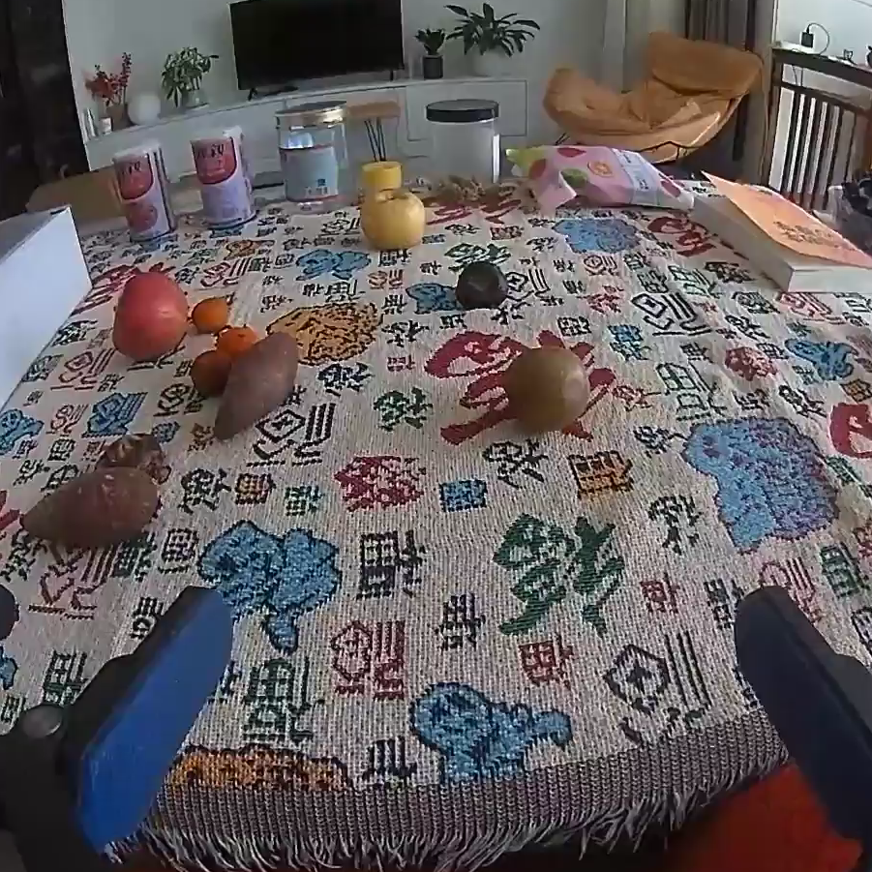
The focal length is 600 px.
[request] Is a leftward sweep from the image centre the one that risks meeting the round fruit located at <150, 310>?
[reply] yes
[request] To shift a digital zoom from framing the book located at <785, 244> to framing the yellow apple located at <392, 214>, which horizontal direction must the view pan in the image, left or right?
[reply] left
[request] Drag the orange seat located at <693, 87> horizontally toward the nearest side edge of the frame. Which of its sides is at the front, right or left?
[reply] right
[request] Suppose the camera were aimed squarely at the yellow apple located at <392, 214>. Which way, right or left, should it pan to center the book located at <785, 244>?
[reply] right
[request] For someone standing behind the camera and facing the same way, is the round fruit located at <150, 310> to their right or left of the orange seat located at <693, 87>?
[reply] left
